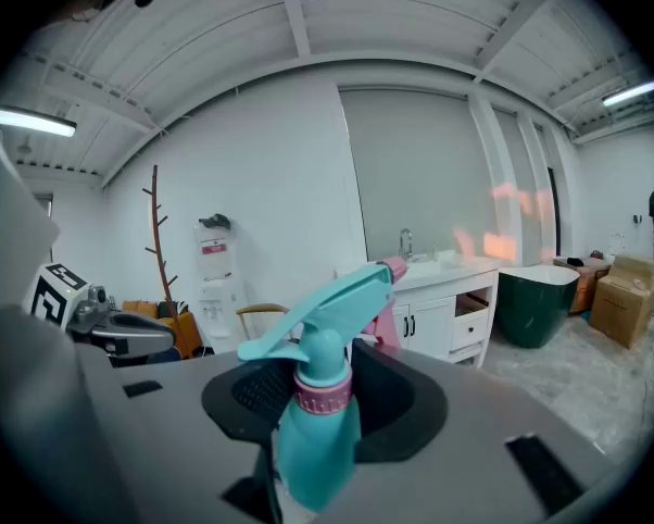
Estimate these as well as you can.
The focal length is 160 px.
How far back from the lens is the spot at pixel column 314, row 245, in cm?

125.9

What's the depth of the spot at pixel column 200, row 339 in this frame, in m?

1.420

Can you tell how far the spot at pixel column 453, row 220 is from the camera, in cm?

131.9

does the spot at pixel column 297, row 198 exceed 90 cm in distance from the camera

yep

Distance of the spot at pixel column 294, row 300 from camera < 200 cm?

yep

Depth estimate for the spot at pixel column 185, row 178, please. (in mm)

1276

